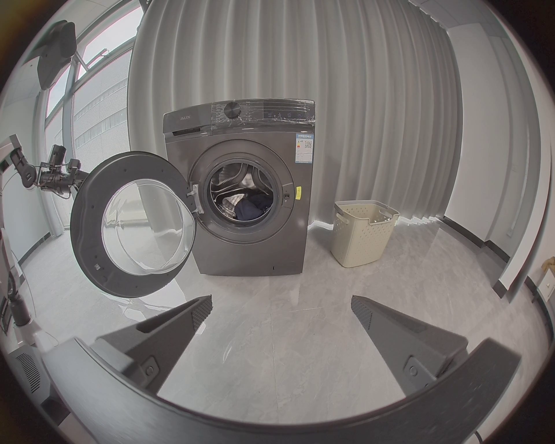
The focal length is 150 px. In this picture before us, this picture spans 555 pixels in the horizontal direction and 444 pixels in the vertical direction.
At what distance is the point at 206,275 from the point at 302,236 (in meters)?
0.60

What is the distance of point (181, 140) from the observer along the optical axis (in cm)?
46.7

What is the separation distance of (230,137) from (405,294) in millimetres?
1138

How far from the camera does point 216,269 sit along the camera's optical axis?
765 mm

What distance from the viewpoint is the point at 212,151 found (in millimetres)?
507

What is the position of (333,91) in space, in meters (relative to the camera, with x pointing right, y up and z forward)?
(0.403, 0.947, 0.841)

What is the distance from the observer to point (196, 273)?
2.663 feet

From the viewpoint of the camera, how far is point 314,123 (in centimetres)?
47.5

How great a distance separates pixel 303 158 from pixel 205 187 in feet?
1.31

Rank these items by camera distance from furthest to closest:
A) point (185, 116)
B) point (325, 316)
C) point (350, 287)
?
point (350, 287) > point (325, 316) > point (185, 116)

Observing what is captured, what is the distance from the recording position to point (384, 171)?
113.6 cm

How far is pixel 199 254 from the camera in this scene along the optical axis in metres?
0.71

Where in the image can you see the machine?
(249, 191)

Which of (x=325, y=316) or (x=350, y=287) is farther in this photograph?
(x=350, y=287)

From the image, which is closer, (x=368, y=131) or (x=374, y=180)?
(x=368, y=131)

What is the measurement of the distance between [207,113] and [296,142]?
343 millimetres

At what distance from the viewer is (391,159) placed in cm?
108.2

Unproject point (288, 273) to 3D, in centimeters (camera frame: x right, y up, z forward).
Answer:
(5.6, -29.0, 80.3)
